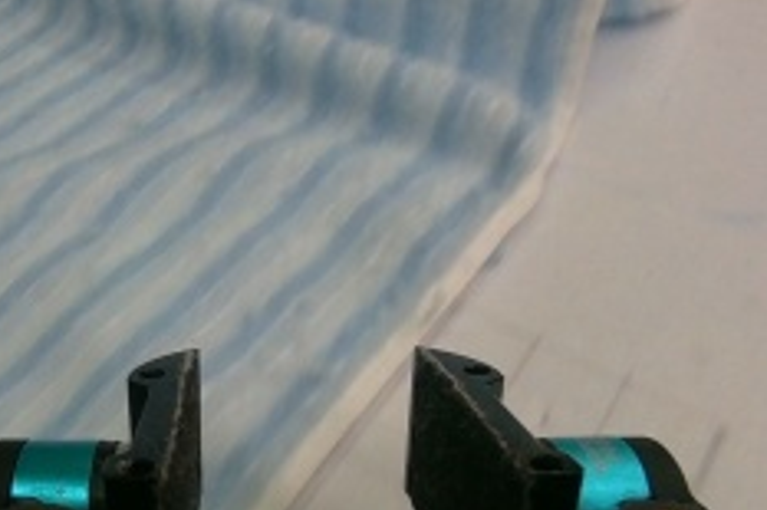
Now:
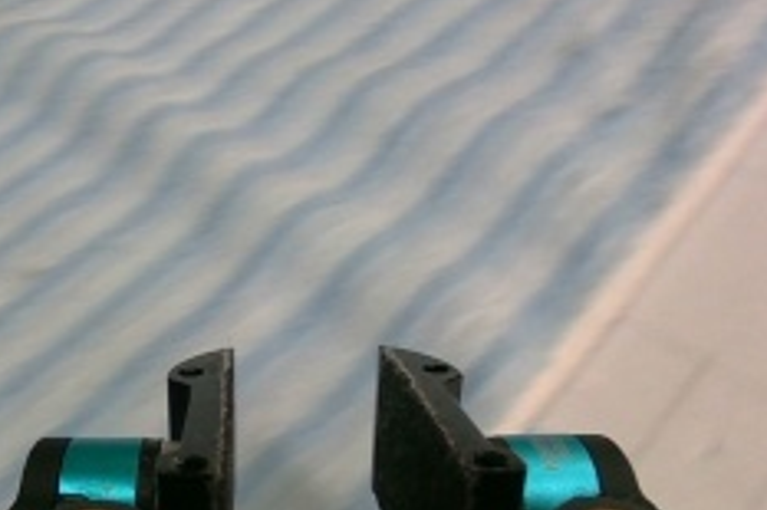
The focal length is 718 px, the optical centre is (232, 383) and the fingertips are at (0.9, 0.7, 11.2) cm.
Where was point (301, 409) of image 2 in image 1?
[255, 411]
